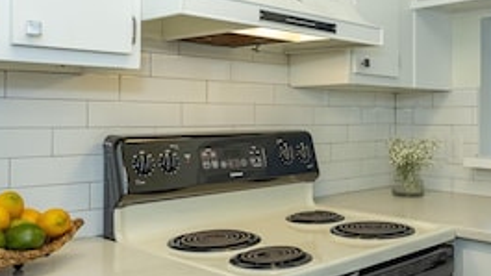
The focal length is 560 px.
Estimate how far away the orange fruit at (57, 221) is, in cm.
124.6
